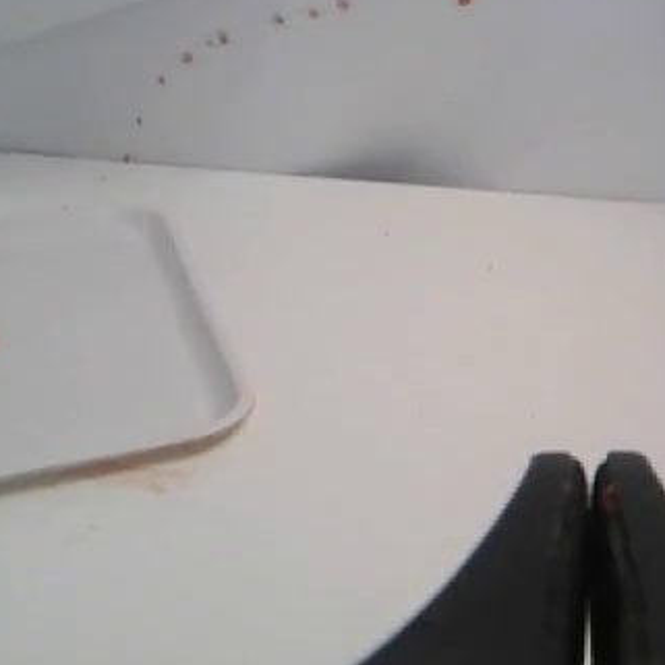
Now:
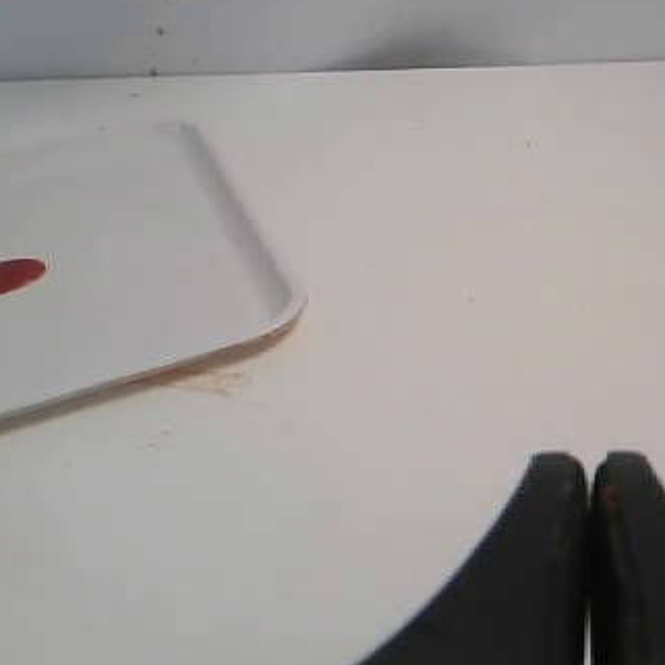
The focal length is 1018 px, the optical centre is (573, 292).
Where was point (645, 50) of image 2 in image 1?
[611, 191]
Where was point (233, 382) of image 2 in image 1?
[170, 480]
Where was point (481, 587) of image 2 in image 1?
on the gripper
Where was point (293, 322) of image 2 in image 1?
[239, 423]
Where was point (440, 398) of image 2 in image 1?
[379, 516]
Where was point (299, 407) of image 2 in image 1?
[235, 512]
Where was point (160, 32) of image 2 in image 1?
[140, 121]
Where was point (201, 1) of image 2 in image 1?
[186, 97]
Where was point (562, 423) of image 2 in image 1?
hidden
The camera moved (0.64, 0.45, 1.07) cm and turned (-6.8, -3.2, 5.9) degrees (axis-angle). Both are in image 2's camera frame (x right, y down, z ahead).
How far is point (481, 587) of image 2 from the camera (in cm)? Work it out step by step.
Same point in image 1: it moves with the camera, so can't triangulate
Depth by eye ≈ 8.4 cm
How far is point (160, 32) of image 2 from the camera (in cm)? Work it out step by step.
Same point in image 1: (140, 121)
Lens distortion: small
With the camera's turn undone = (140, 121) rotated by (6.8, 3.2, -5.9) degrees = (175, 42)
Parallax in x = 175 − 160 = 15 px
Pixels from centre = 175 − 573 = -398 px
Depth = (focal length × move right − pixels from centre × move ahead) / parallax = (1018 × 0.64 − (-398) × 1.07) / 15 = (651.52 − (-425.86)) / 15 = 1077.38 / 15 = 71.8 cm
